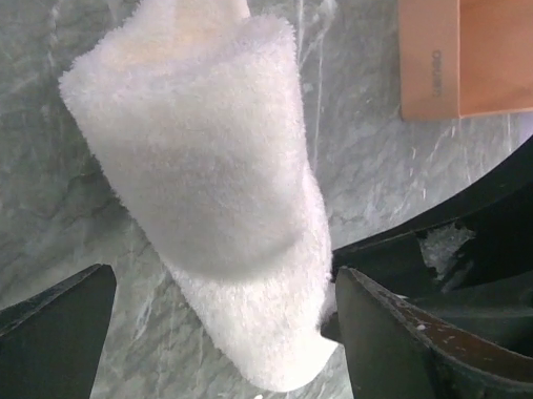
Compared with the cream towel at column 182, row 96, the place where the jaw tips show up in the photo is lower.
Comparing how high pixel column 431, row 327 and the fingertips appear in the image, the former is lower.
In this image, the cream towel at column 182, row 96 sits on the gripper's left.
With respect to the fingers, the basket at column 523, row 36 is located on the right.
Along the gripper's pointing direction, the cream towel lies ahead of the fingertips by 29 millimeters.
